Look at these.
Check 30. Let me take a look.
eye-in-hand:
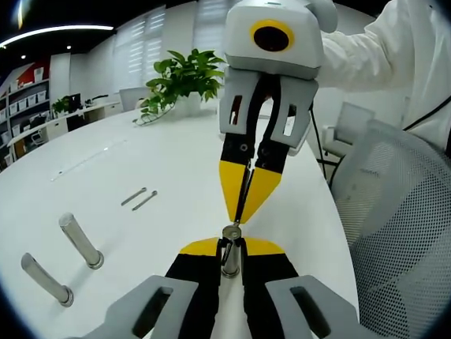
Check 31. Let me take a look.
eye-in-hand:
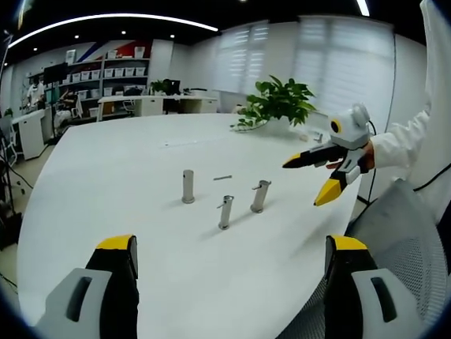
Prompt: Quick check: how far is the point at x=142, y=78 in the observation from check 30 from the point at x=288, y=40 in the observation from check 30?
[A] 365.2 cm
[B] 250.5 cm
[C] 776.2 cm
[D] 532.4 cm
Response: A

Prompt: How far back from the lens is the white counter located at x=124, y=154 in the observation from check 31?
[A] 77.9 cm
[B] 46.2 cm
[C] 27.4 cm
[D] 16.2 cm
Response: B

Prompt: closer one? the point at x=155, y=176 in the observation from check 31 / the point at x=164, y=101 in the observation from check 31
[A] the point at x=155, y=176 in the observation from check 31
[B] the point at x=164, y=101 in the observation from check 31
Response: A

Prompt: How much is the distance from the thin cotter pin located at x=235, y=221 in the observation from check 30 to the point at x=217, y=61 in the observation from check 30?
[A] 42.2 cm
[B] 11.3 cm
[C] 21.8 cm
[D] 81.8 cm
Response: D

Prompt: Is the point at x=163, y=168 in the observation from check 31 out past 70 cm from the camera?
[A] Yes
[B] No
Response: B

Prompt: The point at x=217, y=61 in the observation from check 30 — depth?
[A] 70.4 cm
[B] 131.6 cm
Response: A

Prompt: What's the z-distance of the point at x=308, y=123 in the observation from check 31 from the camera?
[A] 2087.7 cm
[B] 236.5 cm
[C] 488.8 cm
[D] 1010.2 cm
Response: B

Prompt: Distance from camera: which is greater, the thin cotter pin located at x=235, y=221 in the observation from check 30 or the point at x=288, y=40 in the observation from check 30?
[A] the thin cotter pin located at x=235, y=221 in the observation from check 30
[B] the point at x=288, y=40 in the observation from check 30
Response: A

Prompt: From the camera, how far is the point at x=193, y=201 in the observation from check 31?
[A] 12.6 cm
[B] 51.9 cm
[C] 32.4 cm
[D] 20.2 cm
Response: C

